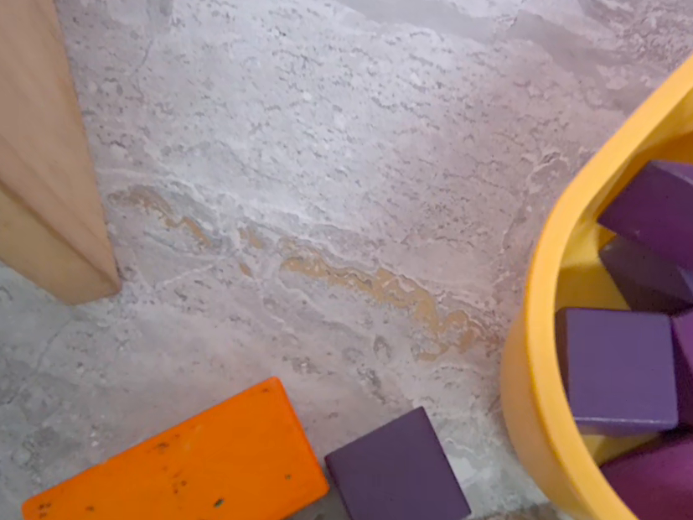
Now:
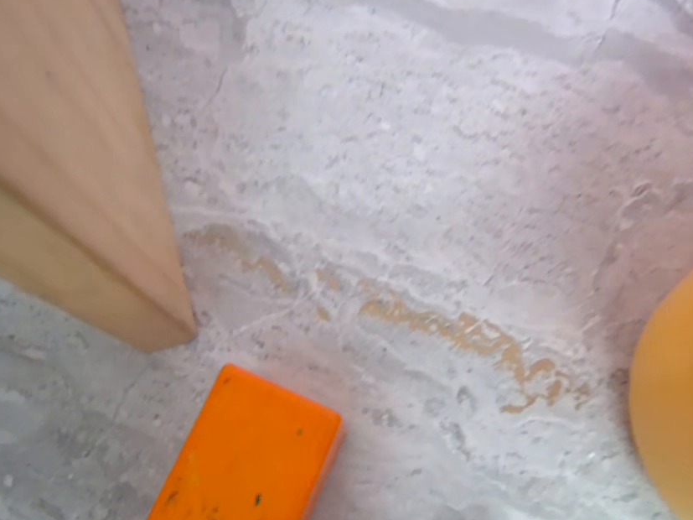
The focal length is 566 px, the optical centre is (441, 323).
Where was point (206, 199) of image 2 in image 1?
[131, 161]
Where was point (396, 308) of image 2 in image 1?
[316, 263]
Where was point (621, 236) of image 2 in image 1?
[530, 199]
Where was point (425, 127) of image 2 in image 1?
[345, 97]
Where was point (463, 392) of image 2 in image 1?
[380, 341]
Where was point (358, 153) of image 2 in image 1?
[280, 120]
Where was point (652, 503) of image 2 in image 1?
hidden
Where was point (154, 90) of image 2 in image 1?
[81, 59]
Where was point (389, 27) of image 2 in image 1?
[311, 5]
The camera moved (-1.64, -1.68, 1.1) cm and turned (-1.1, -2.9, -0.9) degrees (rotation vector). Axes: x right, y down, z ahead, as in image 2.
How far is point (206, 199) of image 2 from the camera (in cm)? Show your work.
In image 1: (131, 161)
Lens distortion: small, but non-square pixels can throw off triangulation
Depth by eye ~ 16.5 cm
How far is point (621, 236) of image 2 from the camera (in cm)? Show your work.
In image 1: (530, 199)
Lens distortion: small, but non-square pixels can throw off triangulation
Depth by eye ~ 17.9 cm
